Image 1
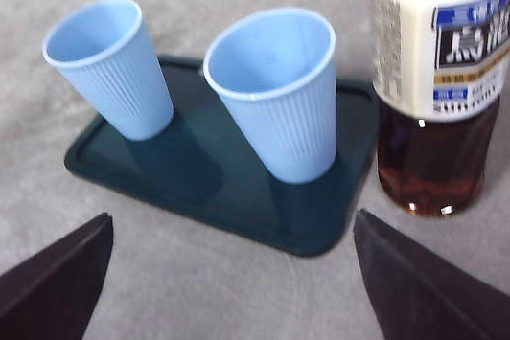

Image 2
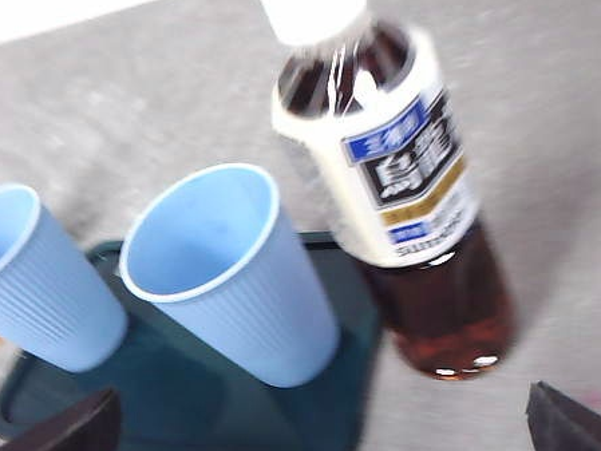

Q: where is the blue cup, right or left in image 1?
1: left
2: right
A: 1
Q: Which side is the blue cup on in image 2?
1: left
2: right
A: 1
